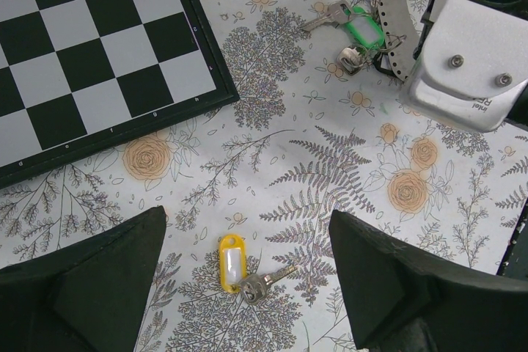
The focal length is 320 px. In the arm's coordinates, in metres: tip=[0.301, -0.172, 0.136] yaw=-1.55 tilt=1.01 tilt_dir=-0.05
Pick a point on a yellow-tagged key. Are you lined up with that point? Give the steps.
Yellow-tagged key: at (232, 262)
Where the gripper would land, going straight down: (232, 220)
Offset right in the picture ≈ 0.000 m
Offset up in the picture ≈ -0.035 m
Picture right, in the arm's axes = (cos(yaw), sin(yaw)) = (cos(-1.55), sin(-1.55)) = (0.021, -1.000)
Picture up, in the arm's axes = (-sin(yaw), cos(yaw)) = (1.000, 0.021)
Move = offset right × picture right + offset up × picture up = 0.000 × (0.021, -1.000) + (-0.035) × (1.000, 0.021) = (-0.035, -0.001) m
Goal = tip + move = (0.301, -0.172) + (-0.035, -0.001) = (0.266, -0.173) m
Distance to move = √((-0.035)² + (-0.001)²) = 0.035 m
Lined up (within 0.02 m)? 0.035 ≥ 0.02, so no
